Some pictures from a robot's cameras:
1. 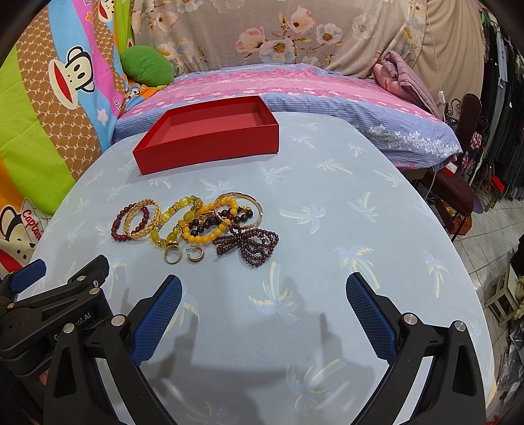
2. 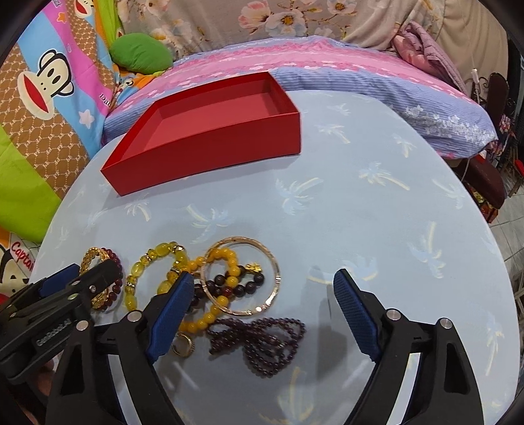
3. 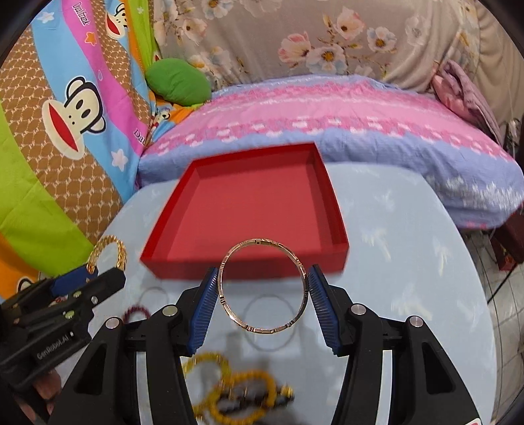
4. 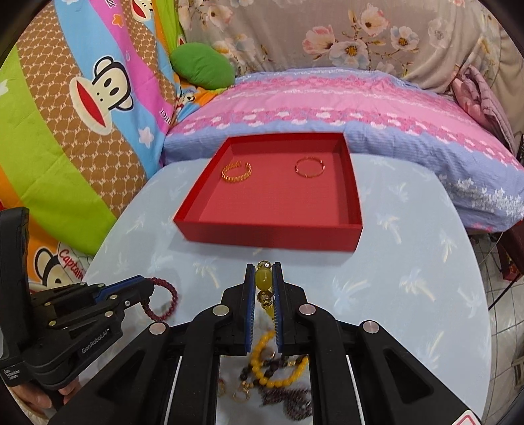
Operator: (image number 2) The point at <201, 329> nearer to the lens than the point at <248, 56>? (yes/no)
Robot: yes
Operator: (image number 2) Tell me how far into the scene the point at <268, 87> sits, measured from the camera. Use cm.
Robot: 36.1 cm
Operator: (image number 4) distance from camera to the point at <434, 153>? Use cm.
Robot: 33.5 cm
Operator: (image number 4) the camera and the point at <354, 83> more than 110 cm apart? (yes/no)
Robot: no
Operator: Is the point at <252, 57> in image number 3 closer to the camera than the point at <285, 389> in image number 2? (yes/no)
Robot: no
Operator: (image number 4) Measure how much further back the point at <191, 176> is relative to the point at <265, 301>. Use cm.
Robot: 31.7 cm
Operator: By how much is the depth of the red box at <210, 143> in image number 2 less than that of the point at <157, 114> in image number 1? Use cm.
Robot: 30.5 cm
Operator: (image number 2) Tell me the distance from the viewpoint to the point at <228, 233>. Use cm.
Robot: 16.8 cm
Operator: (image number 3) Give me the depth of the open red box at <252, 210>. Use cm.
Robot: 31.7 cm
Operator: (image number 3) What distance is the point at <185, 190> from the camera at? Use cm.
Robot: 34.5 cm
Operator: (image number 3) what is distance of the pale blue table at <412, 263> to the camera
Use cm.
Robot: 19.6 cm
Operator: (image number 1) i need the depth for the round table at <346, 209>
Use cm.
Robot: 23.2 cm
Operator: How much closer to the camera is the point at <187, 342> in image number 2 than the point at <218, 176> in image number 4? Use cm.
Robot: 27.3 cm
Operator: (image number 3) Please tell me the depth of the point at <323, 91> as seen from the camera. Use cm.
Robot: 74.3 cm
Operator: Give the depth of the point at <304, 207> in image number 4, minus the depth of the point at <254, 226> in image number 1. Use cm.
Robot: 8.3 cm
